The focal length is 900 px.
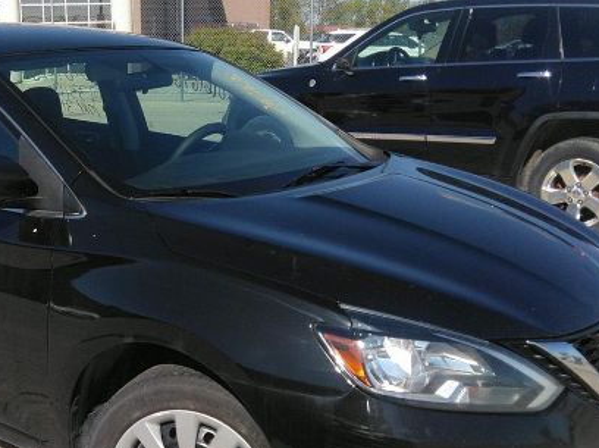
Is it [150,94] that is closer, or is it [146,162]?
[146,162]

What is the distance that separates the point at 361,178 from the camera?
11.5 feet

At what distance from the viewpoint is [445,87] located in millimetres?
7569

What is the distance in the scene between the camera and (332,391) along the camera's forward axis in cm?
235

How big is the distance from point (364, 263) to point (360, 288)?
5.4 inches

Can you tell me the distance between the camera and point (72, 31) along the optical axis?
3.95 meters

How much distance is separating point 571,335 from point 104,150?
160 cm

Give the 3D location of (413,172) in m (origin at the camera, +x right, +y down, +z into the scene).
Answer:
(0.46, -0.20, 3.82)

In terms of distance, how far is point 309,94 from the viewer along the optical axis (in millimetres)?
8185

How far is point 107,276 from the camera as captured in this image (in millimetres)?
2704

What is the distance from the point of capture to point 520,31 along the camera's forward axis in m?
7.47

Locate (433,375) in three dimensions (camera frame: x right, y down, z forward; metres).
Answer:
(0.34, 0.39, 2.37)

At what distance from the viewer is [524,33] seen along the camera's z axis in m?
7.44

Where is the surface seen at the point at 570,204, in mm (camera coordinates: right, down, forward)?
(2022, -127, 7186)

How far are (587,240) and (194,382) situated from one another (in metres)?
1.61

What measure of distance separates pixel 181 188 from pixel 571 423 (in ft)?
4.57

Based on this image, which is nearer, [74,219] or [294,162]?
[74,219]

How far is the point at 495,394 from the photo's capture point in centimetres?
239

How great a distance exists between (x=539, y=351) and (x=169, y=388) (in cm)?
102

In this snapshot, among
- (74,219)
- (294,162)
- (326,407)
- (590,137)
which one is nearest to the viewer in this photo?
(326,407)

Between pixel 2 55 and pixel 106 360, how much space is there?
4.31 feet

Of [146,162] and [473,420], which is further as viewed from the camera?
[146,162]

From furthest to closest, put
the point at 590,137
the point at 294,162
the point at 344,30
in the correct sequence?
the point at 344,30, the point at 590,137, the point at 294,162
